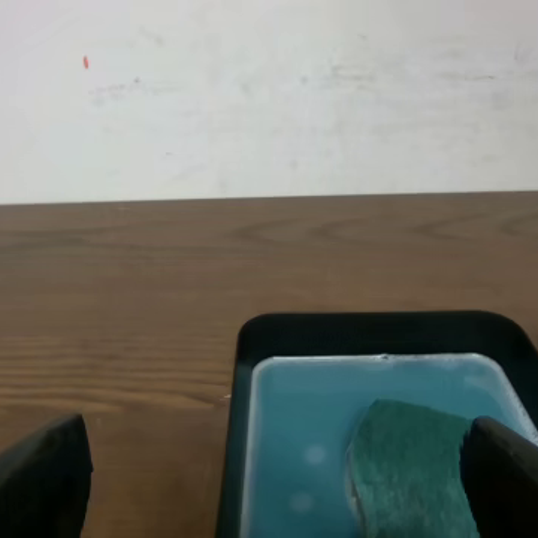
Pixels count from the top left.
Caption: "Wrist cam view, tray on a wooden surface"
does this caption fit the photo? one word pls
Yes
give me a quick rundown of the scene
A dark-rimmed tray with a blue-teal inside sits on a brown wood-grain surface, with a soft-looking green piece in it. Two dark gripper fingers show at the bottom left and right. Behind the wood is a whitish surface with a few scuffs and a small red mark.
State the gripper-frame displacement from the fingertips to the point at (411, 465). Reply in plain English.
6.9 cm to the right, 12.6 cm down and 10.8 cm forward.
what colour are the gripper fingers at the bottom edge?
The gripper fingers are black.
